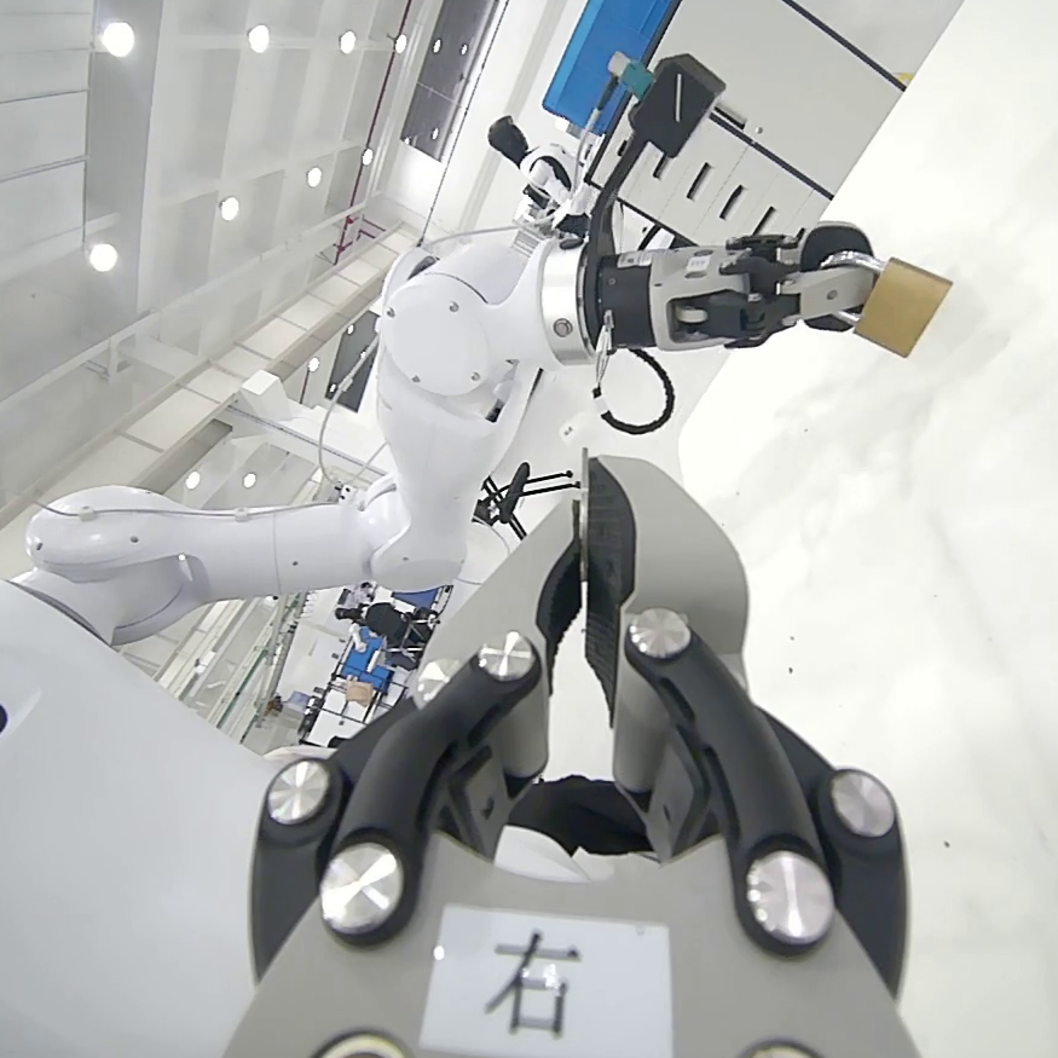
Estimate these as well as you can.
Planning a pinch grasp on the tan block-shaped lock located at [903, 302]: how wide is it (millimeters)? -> 33 millimeters
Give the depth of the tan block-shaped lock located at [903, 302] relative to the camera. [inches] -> 11.6 inches
